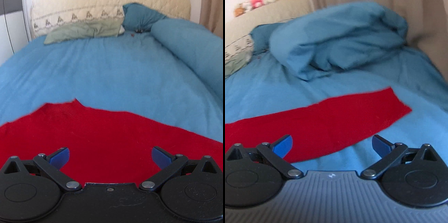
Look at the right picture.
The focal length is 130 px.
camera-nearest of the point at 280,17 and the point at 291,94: The point at 291,94.
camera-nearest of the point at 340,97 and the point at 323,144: The point at 323,144.
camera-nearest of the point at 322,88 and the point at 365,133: The point at 365,133.
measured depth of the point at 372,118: 0.18 m.
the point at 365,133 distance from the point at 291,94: 0.18 m.
